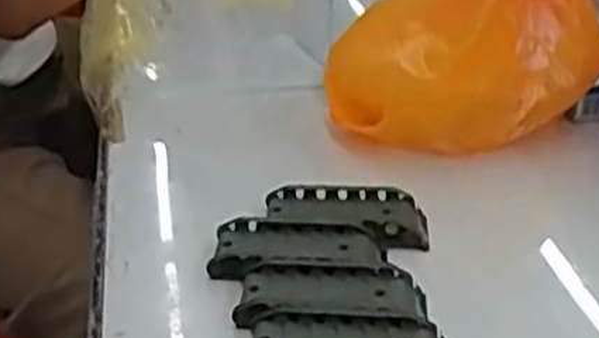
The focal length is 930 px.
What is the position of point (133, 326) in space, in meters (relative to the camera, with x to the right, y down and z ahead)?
(-0.086, 0.081, 0.470)

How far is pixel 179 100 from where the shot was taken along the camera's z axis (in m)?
0.70

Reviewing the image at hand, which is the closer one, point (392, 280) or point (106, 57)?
point (392, 280)

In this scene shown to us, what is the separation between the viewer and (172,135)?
0.65 meters

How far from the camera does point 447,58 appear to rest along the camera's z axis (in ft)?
2.07

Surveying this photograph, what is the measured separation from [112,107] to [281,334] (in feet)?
1.00

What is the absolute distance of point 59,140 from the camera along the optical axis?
106.0cm

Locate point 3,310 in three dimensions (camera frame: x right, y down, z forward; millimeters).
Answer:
(-308, 147, 942)

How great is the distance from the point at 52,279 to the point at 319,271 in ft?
1.24

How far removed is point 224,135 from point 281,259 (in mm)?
200

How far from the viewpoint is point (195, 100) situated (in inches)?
27.60

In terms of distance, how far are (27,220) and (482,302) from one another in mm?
456

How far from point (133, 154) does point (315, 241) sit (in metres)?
0.17

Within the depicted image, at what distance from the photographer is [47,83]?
101.3 cm

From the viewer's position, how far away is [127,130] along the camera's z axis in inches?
26.18

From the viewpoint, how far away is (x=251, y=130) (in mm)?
701

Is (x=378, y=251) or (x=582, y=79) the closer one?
(x=378, y=251)

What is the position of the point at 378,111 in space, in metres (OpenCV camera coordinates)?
(0.054, -0.039, 0.641)

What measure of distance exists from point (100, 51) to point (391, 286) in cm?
45.5

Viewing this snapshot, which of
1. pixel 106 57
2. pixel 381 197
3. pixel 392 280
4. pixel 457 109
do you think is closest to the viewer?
pixel 392 280

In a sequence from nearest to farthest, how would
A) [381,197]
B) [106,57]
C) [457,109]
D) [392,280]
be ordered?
1. [392,280]
2. [381,197]
3. [457,109]
4. [106,57]

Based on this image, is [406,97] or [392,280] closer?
[392,280]

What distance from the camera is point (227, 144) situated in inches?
26.58
